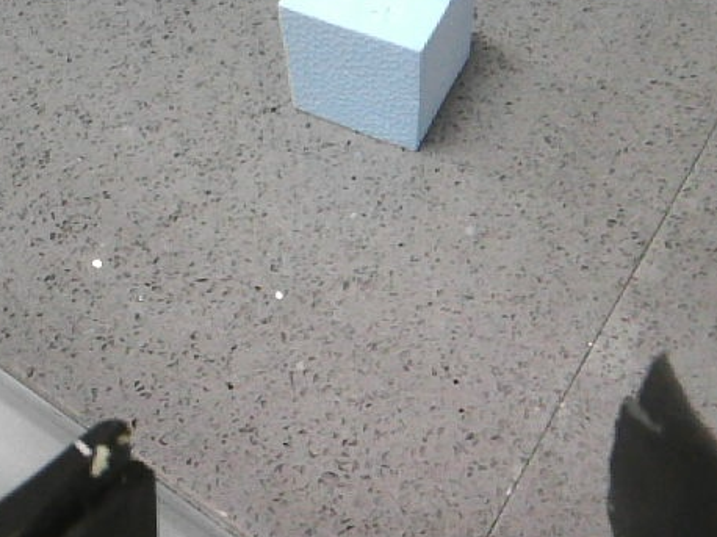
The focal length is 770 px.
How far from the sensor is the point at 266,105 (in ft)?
1.12

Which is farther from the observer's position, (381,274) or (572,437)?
(381,274)

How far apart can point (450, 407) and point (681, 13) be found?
22.5 centimetres

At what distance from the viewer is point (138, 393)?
0.913 ft

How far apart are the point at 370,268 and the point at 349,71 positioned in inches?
3.06

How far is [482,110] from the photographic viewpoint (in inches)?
13.27

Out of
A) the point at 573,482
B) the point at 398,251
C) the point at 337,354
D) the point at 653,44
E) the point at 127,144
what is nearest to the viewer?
the point at 573,482

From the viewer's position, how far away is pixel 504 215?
1.020 feet

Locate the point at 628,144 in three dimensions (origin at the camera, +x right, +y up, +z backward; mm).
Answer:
(114, 52, -326)

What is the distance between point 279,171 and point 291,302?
6.2 centimetres

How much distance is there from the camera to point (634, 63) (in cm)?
34.8

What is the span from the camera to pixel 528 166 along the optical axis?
322 millimetres

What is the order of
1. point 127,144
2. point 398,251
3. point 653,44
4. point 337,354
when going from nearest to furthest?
1. point 337,354
2. point 398,251
3. point 127,144
4. point 653,44

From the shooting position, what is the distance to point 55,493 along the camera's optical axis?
9.1 centimetres

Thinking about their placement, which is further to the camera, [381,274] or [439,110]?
[439,110]

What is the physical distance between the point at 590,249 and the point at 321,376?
11.6 centimetres

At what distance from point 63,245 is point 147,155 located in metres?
0.05

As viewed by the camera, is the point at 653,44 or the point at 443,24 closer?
the point at 443,24

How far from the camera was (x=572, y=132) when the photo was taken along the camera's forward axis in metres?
0.33

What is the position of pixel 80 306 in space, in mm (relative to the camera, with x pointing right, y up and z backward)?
(-106, -14, -296)

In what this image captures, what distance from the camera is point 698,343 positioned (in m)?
0.28

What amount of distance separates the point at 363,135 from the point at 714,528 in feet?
0.87

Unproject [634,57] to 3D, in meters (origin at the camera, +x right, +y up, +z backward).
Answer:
(0.125, 0.096, -0.350)
